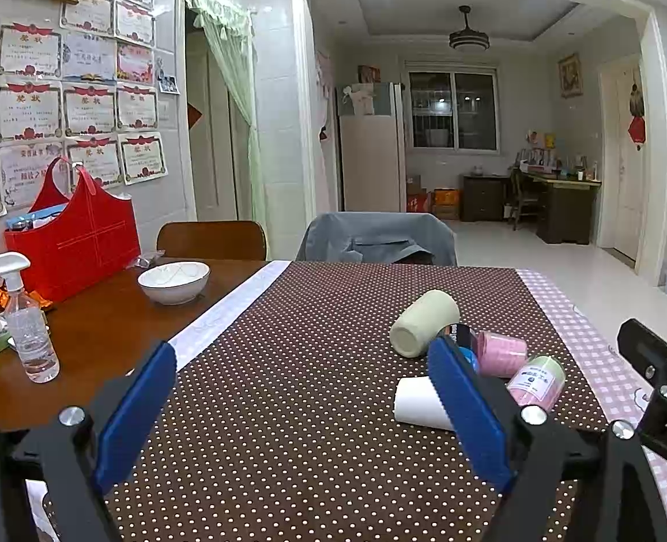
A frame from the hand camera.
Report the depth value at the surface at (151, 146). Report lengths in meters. 1.35
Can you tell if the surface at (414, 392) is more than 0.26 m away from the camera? Yes
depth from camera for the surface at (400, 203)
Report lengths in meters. 4.07
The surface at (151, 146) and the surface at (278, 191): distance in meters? 1.31
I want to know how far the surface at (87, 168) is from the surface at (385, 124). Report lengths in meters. 3.42
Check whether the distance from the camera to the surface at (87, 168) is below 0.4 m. No
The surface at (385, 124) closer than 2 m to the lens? No
